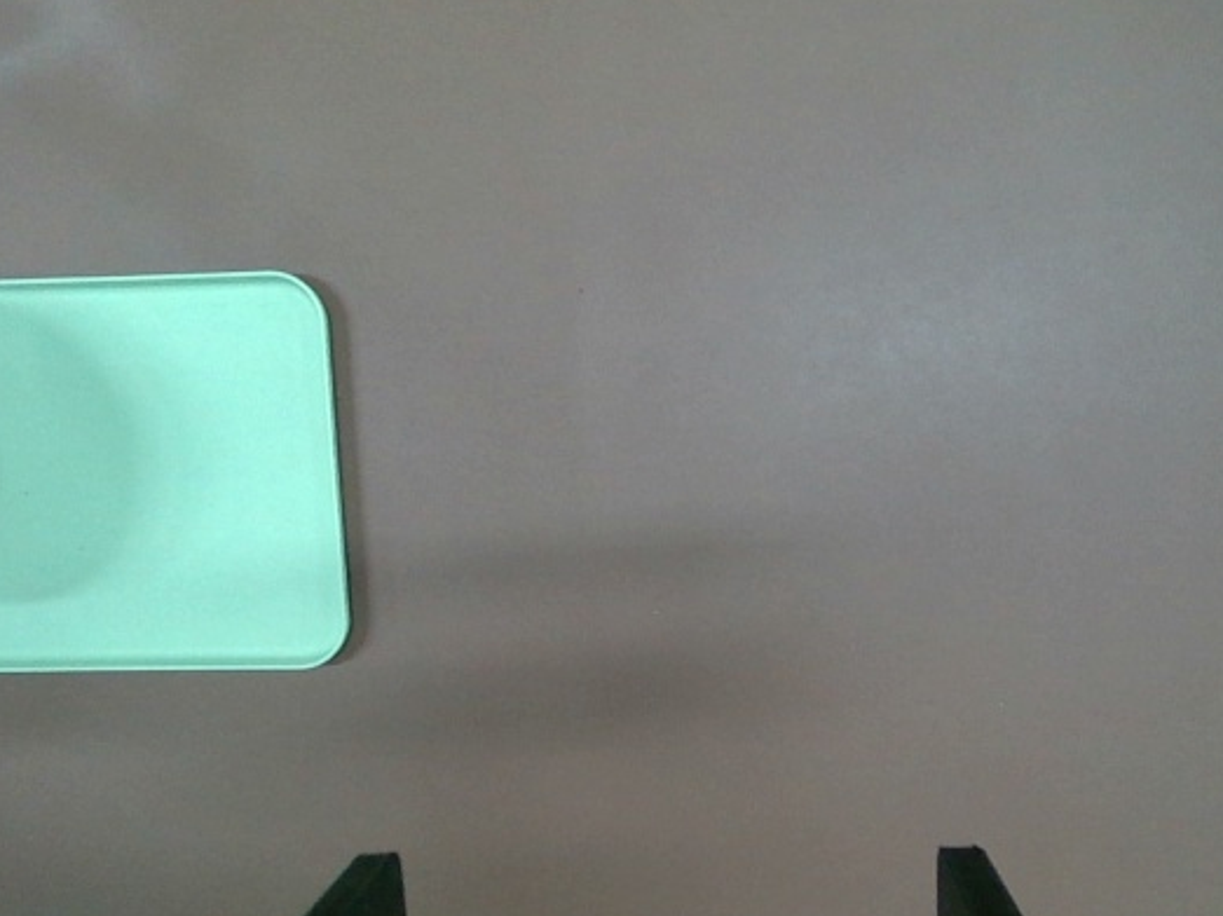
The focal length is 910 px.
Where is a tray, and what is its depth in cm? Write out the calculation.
Pixel: (160, 481)
Endpoints: (159, 278), (163, 669)
Apparent span = √((163 - 159)² + (669 - 278)²) = 391 px
Physical span ≈ 26.8 cm
Distance = focal length × physical span / apparent span = 910 × 26.8 / 391 = 62.4 cm
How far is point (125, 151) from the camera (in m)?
0.590
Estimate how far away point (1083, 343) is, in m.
0.575
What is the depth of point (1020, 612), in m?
0.599
